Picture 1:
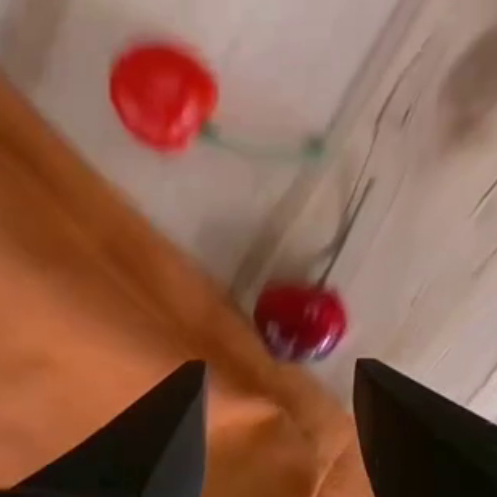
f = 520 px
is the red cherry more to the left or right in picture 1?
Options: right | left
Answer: left
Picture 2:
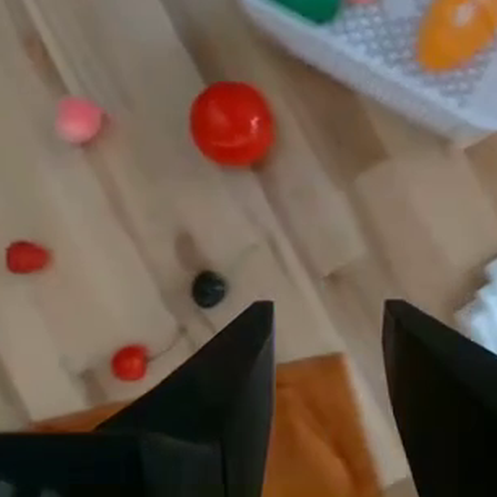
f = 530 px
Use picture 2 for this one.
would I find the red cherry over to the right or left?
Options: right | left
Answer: left
